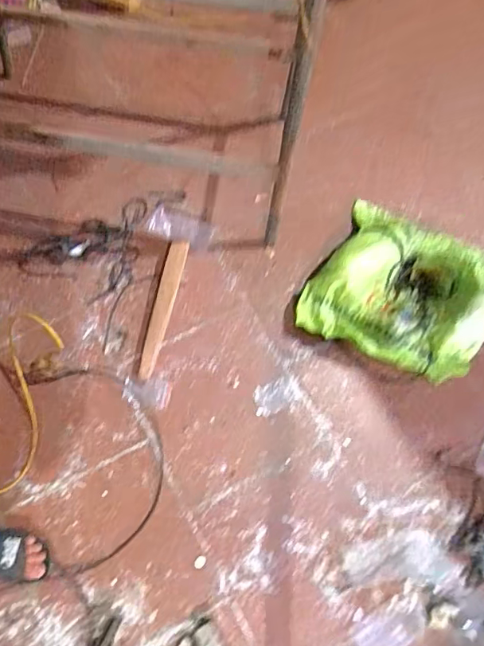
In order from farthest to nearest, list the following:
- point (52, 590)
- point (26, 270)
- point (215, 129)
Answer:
point (215, 129), point (26, 270), point (52, 590)

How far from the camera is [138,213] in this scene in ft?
4.758

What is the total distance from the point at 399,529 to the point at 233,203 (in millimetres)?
958

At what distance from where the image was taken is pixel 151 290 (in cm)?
136.8

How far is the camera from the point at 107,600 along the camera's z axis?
3.566 feet

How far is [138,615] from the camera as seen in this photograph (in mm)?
1092

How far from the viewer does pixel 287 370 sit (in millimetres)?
1356

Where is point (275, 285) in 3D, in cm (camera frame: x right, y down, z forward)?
(6.8, -9.9, 144.3)

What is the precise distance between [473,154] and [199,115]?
2.834ft

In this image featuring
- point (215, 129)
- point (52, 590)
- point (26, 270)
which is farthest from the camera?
point (215, 129)

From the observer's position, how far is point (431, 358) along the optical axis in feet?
4.486

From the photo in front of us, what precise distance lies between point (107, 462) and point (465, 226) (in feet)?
4.132

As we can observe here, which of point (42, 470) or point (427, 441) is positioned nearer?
point (42, 470)

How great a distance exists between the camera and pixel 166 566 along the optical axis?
1.138m

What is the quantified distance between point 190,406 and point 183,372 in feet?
0.310

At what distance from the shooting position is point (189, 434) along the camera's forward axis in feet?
4.077

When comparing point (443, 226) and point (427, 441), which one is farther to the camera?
point (443, 226)

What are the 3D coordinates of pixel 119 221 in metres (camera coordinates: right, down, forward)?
(-0.377, -0.293, 1.449)

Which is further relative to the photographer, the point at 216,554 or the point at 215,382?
the point at 215,382

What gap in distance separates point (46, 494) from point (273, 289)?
2.623 ft

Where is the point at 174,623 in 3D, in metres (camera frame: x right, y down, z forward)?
(-0.163, 0.677, 1.102)

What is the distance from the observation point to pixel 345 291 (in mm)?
1364

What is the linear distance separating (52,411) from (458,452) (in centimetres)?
102.0
